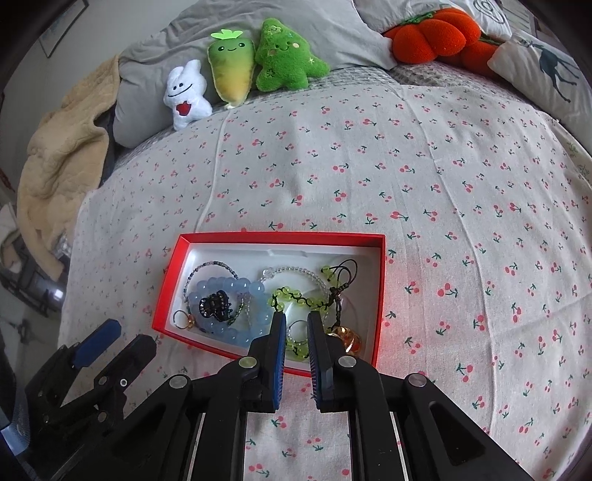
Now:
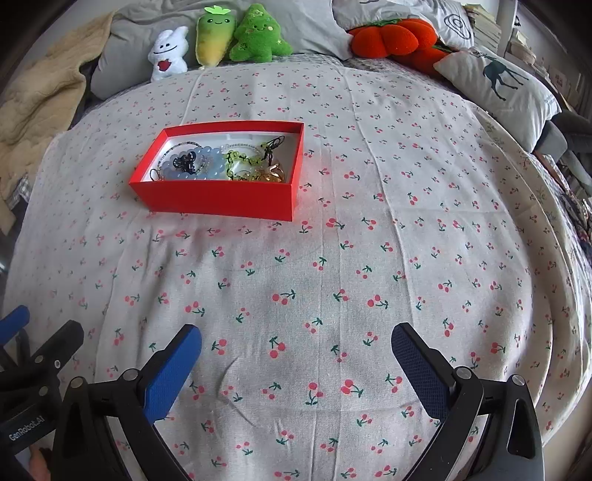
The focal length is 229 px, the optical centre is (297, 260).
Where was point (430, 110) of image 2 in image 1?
[515, 139]
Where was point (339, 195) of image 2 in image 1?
[431, 330]
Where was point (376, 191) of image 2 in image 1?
[476, 313]
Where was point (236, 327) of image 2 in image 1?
out of view
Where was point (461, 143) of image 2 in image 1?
[553, 184]
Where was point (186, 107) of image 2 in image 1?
[214, 172]
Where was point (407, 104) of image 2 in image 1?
[489, 134]
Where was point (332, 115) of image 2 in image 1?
[406, 168]
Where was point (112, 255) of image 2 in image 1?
hidden
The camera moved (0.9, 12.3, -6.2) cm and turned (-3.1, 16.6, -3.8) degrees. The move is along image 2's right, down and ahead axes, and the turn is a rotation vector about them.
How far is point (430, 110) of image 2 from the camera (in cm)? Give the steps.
In image 1: (515, 139)
Lens distortion: too large to triangulate
Depth: about 31.8 cm
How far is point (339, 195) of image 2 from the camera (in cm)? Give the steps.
In image 1: (431, 330)
Lens distortion: too large to triangulate
Depth: about 24.0 cm
